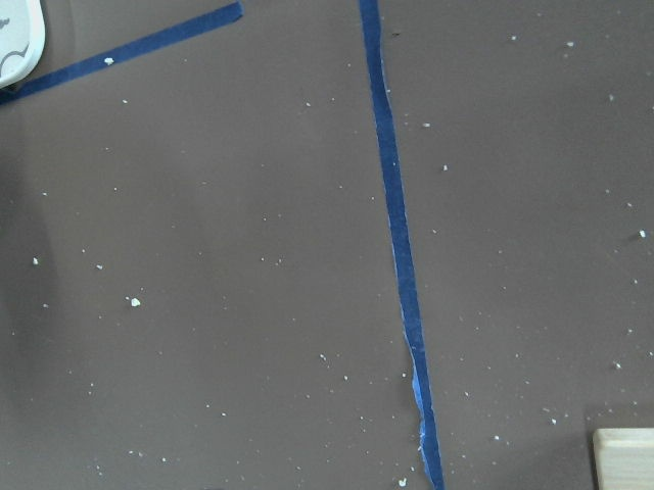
- Seen from the camera, which is farther off, the spot at [88, 475] or the spot at [228, 290]?
- The spot at [88, 475] is the more distant one.
- Determine whether the spot at [393, 376] is located at a distance greater than 60 cm from the camera.
- no
- Kindly provide the distance between the spot at [228, 290] and the spot at [150, 198]. Answer in cm.
- Straight line: 8.0 cm.
- distance from camera to the spot at [367, 422]? Answer in cm.
- About 26.9 cm from the camera.
- depth of the spot at [560, 433]
Answer in cm.
- The spot at [560, 433] sits about 23.1 cm away.
- Relative to the camera, is the spot at [150, 198] farther off than the spot at [445, 400]?
- yes
